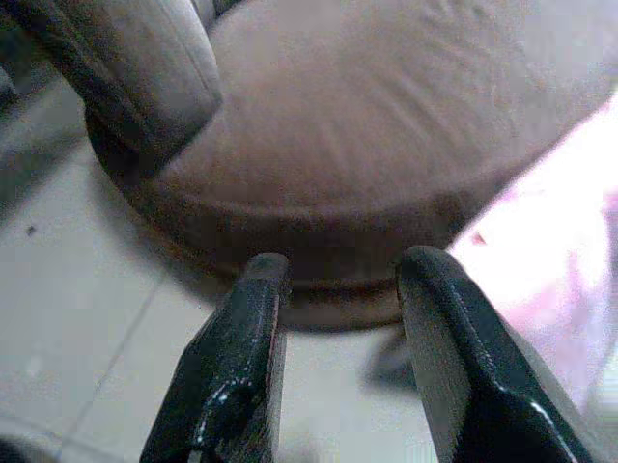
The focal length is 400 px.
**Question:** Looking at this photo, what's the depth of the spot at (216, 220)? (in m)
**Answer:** 0.406 metres.

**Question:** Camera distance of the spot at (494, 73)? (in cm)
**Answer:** 38.0 centimetres.

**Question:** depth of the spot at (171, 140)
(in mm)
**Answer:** 396 millimetres.

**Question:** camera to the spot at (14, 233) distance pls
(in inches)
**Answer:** 34.1 inches.

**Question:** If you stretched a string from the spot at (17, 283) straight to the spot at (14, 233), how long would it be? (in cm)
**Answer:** 13.7 centimetres.

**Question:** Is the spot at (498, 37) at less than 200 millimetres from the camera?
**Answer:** No.

